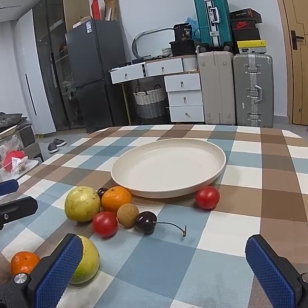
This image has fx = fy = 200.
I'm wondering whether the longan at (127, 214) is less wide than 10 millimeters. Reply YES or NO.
NO
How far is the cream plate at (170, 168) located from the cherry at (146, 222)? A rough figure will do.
157 millimeters
